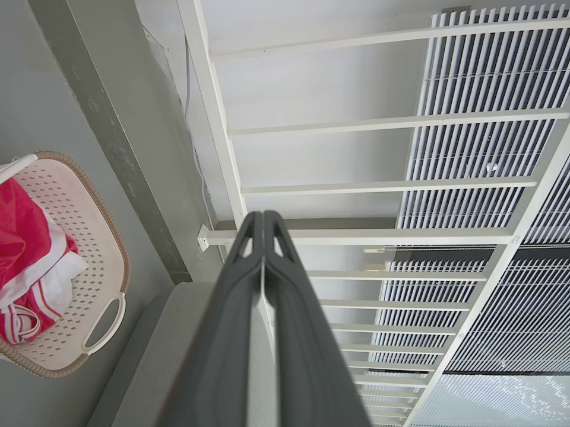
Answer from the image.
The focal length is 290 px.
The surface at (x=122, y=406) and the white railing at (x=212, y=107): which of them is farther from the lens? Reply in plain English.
Out of the surface at (x=122, y=406) and the white railing at (x=212, y=107), the one further from the camera is the white railing at (x=212, y=107).
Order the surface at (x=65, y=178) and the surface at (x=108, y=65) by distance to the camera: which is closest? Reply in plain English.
Of the surface at (x=65, y=178) and the surface at (x=108, y=65), nearest the camera position is the surface at (x=65, y=178).
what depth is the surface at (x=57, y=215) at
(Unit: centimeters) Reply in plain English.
The camera is separated from the surface at (x=57, y=215) by 44.7 cm.
